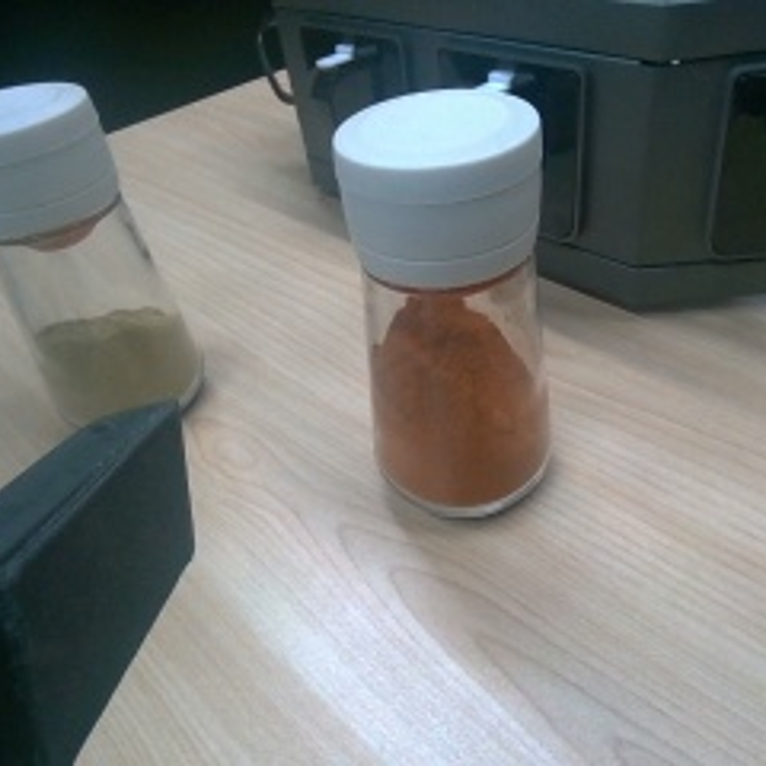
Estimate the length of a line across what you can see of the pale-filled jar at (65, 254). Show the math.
Actual size ~ 5.4 cm
Endpoints: (3, 286), (132, 222)
Apparent size = sqrt((132 - 3)**2 + (286 - 222)**2) = 144 px
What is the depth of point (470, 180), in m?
0.18
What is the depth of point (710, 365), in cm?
31.6
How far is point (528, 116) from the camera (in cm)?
19.1
